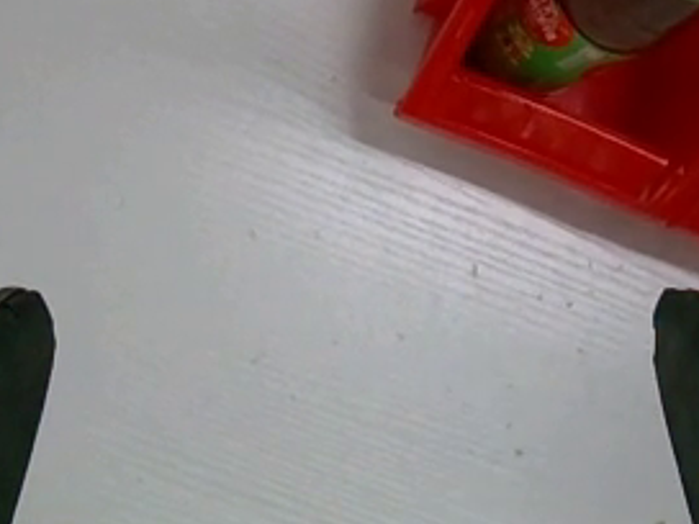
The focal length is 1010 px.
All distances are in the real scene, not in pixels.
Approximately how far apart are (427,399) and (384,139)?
0.331ft

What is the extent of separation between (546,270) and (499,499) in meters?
0.091

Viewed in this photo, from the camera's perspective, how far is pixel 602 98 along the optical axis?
0.411 metres

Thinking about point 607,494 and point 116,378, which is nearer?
point 116,378

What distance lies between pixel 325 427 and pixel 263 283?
57 mm

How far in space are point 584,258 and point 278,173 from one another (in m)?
0.131

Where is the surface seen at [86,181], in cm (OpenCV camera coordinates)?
(-9.2, -2.9, 35.6)

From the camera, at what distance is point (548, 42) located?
33.8 centimetres

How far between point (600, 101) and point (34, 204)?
0.740 feet

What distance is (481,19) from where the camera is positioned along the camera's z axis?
333 millimetres

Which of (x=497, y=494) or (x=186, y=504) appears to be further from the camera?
(x=497, y=494)

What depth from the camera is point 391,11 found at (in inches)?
15.50

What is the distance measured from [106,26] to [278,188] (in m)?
0.085

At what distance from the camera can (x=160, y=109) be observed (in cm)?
36.6

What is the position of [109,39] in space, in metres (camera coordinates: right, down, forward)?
(-0.087, -0.080, 0.362)

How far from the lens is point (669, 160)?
0.373 metres

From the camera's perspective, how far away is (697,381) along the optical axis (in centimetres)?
13.2

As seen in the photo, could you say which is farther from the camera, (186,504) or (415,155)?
(415,155)

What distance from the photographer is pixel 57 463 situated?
34.7 centimetres

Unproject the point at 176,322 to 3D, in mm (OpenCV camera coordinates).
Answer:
(-61, 21, 361)

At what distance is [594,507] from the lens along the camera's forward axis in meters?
0.402
